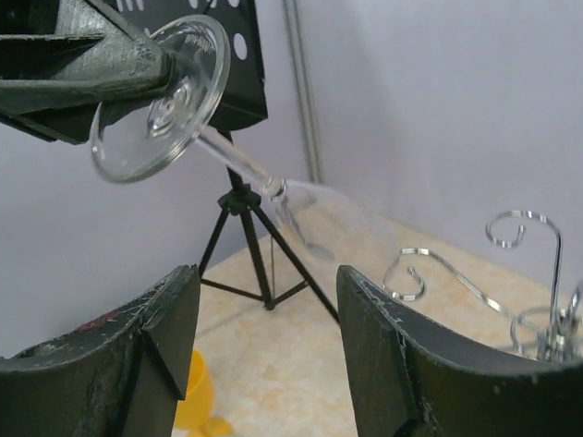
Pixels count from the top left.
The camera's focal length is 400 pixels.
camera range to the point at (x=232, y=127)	37.1 cm
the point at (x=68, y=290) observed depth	77.9 cm
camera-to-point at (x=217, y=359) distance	69.3 cm
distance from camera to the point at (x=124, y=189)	77.7 cm
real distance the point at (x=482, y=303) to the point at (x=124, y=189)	69.9 cm
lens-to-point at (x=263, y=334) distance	72.5 cm
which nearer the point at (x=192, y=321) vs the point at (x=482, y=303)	the point at (x=192, y=321)
